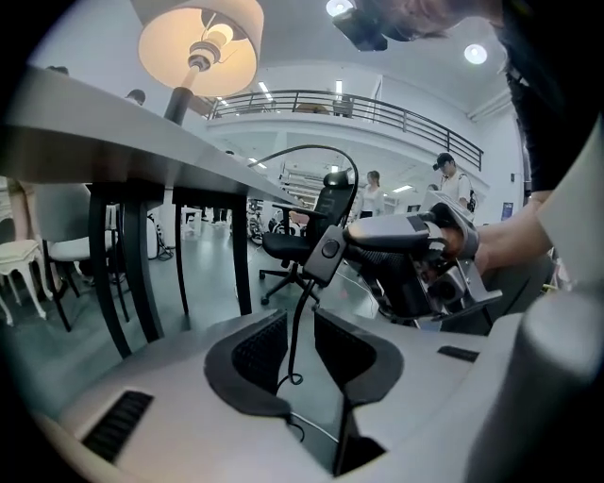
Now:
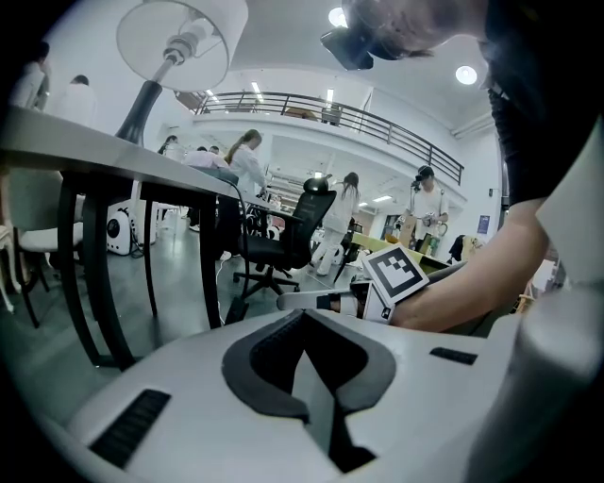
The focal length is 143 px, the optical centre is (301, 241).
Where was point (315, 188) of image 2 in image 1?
[334, 182]
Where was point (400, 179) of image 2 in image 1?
[419, 168]
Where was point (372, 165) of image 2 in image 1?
[389, 155]
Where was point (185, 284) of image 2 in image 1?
[213, 282]
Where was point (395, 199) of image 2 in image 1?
[416, 188]
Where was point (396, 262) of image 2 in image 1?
moved
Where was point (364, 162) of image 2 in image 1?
[381, 153]
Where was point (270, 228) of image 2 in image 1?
[291, 225]
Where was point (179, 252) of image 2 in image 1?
[207, 252]
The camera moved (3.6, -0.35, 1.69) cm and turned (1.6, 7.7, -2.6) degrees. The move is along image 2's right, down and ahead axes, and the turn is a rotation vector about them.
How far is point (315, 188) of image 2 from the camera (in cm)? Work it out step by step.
In image 1: (334, 182)
Lens distortion: small
With the camera's turn undone = (334, 182) rotated by (-1.6, -7.7, 2.6) degrees = (316, 189)
Disparity in x = 316 − 315 = 1 px, too small to triangulate
Depth by eye ≈ 122.0 cm
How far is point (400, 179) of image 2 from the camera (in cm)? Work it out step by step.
In image 1: (419, 168)
Lens distortion: too large to triangulate
Depth by eye ≈ 309.2 cm
